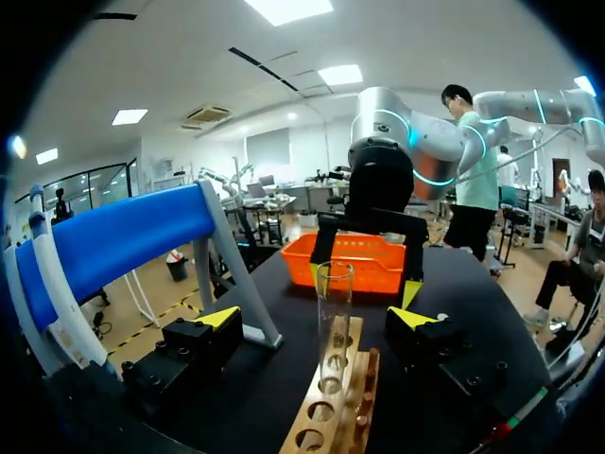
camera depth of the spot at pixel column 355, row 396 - 18 centimeters.
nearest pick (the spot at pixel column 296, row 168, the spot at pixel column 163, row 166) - The spot at pixel column 163, row 166.
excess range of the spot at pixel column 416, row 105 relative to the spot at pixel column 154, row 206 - 298 centimeters.
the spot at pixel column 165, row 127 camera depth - 293 centimeters.
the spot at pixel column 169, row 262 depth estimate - 194 centimeters.
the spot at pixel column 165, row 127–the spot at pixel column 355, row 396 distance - 490 centimeters.
